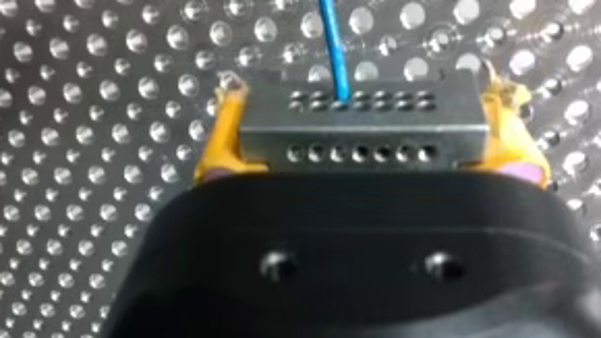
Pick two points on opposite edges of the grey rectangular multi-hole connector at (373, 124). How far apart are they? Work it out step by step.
True size ≈ 4.8 cm
Edge pixels: (240, 130), (485, 120)
Size in pixels = √((485 - 240)² + (130 - 120)²) = 245 px
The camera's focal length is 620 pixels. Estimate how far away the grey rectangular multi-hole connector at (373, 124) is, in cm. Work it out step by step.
Depth = focal length × true size / size in pixels = 620 × 4.8 / 245 = 12.1 cm
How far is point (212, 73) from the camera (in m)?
0.268
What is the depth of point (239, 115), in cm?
13.5
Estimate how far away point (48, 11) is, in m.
0.275
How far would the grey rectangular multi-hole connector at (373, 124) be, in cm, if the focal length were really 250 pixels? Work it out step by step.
Depth = focal length × true size / size in pixels = 250 × 4.8 / 245 = 4.9 cm
